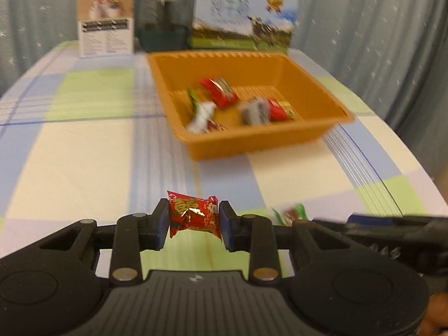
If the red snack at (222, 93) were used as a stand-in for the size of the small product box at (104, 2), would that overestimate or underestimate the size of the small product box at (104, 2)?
underestimate
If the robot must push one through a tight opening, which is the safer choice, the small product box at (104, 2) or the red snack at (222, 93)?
the red snack
